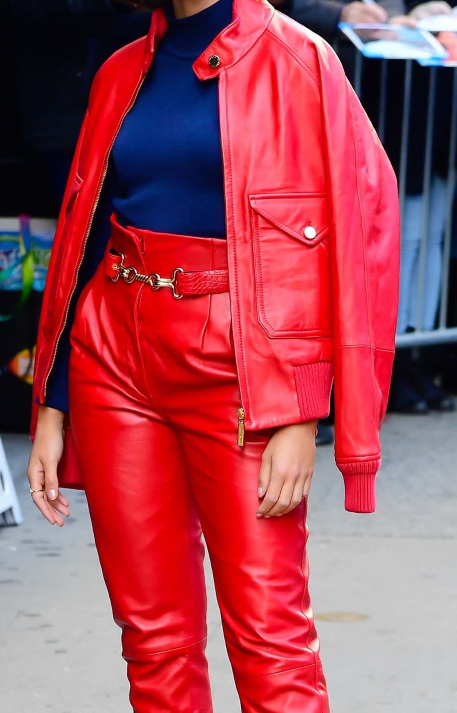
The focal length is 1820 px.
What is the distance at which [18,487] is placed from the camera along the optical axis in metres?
6.82

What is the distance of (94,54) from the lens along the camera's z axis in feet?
22.9

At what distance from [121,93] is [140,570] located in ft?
2.71

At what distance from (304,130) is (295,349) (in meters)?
0.36

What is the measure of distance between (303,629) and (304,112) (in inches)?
33.8

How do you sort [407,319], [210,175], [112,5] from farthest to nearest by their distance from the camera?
[407,319]
[112,5]
[210,175]

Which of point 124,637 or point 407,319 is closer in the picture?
point 124,637

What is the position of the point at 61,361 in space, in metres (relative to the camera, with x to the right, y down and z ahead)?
(-0.30, 0.01, 3.27)

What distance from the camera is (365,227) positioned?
10.0 feet

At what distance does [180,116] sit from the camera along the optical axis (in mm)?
3033

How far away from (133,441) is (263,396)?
28cm

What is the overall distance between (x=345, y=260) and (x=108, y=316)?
44cm

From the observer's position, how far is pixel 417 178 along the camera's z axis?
8.01 m

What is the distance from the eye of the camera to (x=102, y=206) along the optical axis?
3249mm

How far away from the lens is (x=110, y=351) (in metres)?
3.12

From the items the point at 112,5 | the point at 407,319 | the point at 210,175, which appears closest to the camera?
the point at 210,175

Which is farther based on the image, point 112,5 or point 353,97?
point 112,5

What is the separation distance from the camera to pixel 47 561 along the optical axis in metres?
5.91

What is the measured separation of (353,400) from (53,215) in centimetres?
444

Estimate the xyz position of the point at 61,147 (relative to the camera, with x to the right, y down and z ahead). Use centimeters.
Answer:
(-64, -80, 696)

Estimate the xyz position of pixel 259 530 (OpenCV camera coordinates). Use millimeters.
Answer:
(52, 289, 3016)

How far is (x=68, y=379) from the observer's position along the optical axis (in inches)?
129
